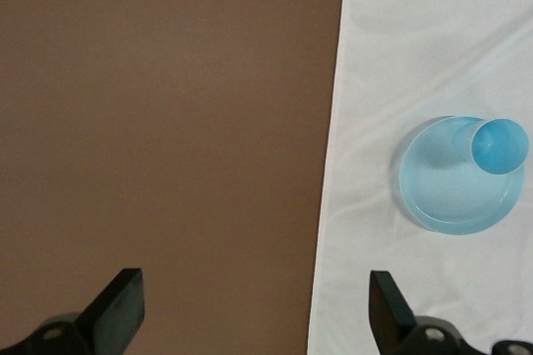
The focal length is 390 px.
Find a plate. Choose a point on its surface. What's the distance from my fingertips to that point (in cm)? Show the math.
Where the fingertips would meet: at (255, 292), depth ≈ 16.4 cm
Plate: at (450, 197), depth ≈ 59.1 cm
Forward = object depth - fingertip depth = 59.1 - 16.4 = 42.7 cm
Right of the fingertips ≈ 27.3 cm
Down from the fingertips ≈ 1.6 cm
Straight-line distance = √(forward² + right² + down²) = √(42.7² + 27.3² + 1.6²) = 50.7 cm
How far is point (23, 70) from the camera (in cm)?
61.6
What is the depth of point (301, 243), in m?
0.621
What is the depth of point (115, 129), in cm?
61.8
